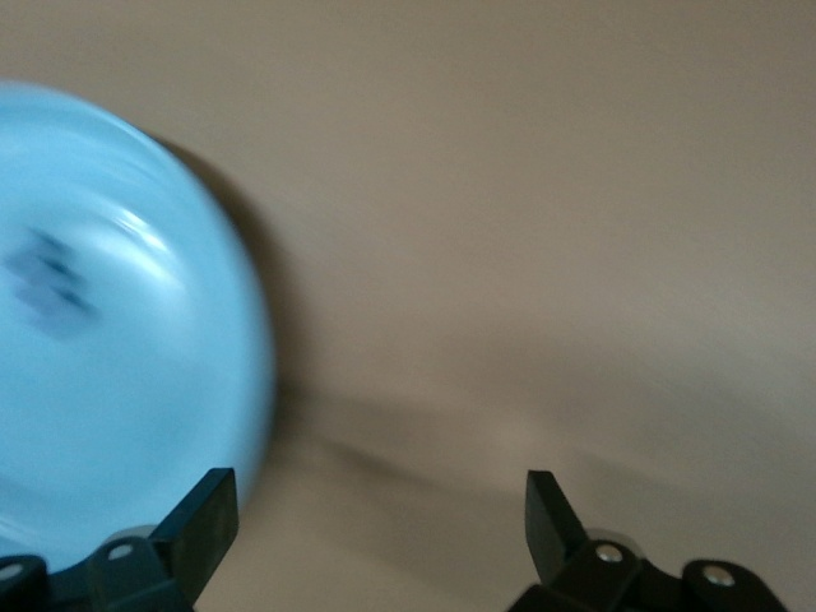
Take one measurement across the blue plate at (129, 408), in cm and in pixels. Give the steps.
True span ≈ 15.4 cm
Opposite edges: (137, 129), (137, 525)
Span in the image = 525 − 129 = 396 px
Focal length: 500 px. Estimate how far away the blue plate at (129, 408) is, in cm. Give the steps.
Depth = focal length × true span / span in the image = 500 × 15.4 / 396 = 19.4 cm
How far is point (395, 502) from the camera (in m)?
0.20
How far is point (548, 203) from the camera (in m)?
0.19
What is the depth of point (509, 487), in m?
0.20
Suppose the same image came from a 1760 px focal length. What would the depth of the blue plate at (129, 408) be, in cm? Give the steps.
Depth = focal length × true span / span in the image = 1760 × 15.4 / 396 = 68.4 cm
